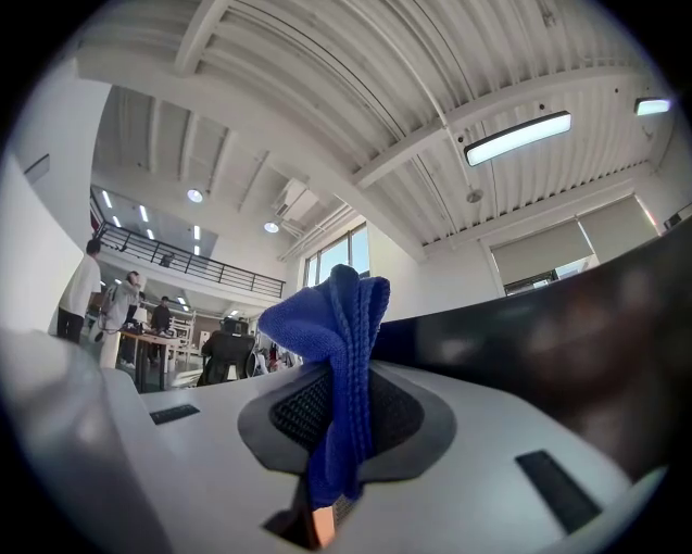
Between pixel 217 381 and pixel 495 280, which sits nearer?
pixel 217 381

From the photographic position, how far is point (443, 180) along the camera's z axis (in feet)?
5.438

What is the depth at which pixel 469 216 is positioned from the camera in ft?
7.095

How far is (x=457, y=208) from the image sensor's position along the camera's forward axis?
2030 millimetres

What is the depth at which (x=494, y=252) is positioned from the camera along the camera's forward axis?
88.06 inches

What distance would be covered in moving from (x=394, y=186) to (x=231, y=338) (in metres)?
2.653

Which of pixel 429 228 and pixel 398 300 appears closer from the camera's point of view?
pixel 429 228

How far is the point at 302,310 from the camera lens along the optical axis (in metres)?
0.093

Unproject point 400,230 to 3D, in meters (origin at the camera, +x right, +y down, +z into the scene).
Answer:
(0.771, -0.660, 2.229)

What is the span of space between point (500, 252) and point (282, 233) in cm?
762.0

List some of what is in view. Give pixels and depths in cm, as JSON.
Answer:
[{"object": "blue cloth", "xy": [334, 357], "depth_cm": 8.3}]

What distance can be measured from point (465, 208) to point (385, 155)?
1544 millimetres

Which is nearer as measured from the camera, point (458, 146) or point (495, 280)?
point (458, 146)

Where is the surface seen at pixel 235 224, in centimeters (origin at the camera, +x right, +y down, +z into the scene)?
(-443.7, -211.2, 573.8)

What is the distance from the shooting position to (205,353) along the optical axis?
1.492 m

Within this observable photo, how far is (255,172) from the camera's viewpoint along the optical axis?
4.524 meters

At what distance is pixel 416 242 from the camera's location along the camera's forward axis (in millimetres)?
2691

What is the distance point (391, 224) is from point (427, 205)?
62.0cm
